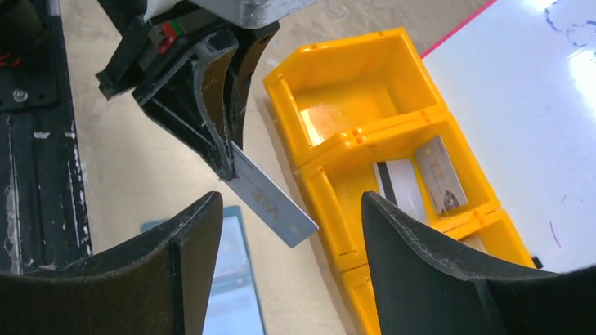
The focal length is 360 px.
**Which side should I shove the pink-rimmed whiteboard located at (564, 67) from, left or right, so it slides out of the frame across the closer side edge?**
Left.

**Pulling the pink-rimmed whiteboard located at (564, 67) toward the side edge of the photo it's farthest from: left or right?**
Left.

